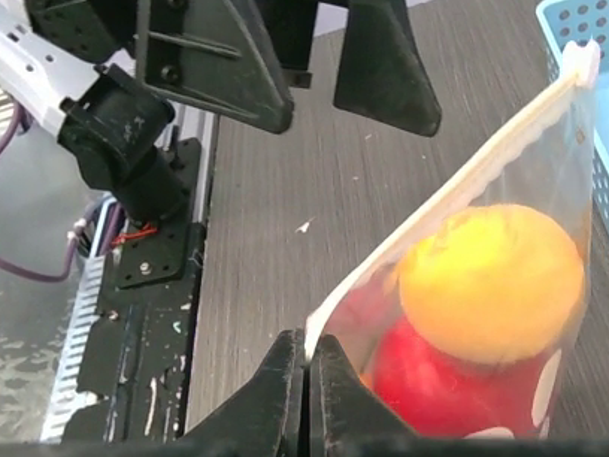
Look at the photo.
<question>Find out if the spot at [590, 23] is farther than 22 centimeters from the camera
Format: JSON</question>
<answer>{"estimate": true}</answer>
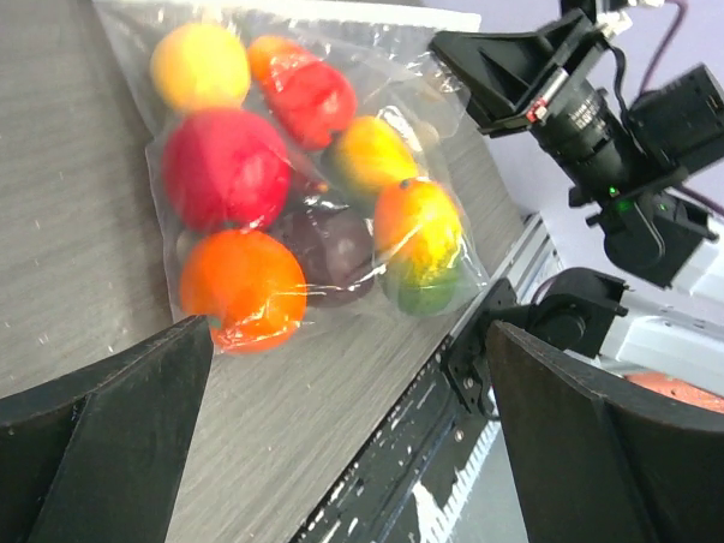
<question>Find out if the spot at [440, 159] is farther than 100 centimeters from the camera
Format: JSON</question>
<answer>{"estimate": false}</answer>
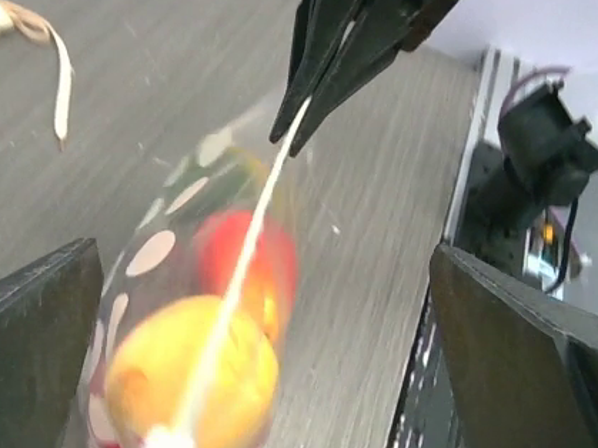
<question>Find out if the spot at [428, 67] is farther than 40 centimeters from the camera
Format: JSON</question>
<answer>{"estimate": true}</answer>
